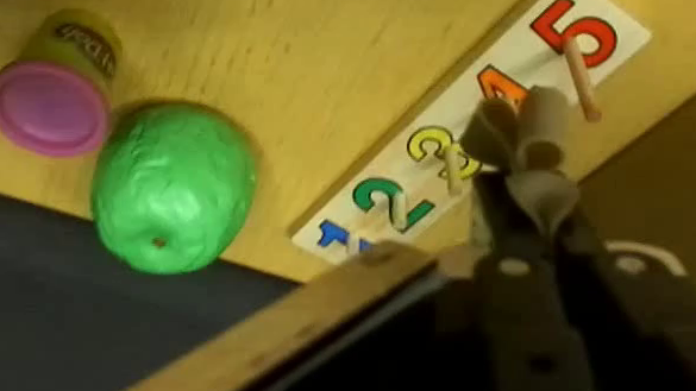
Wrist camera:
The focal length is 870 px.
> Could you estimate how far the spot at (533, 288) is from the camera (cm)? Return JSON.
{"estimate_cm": 11.7}
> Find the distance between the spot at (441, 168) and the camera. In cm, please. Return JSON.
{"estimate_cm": 43.6}
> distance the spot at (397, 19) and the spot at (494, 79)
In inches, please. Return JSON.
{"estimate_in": 2.0}
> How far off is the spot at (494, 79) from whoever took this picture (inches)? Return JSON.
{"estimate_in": 15.5}
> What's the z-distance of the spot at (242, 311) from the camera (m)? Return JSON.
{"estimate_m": 0.523}
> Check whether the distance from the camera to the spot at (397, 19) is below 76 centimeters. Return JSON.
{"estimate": true}
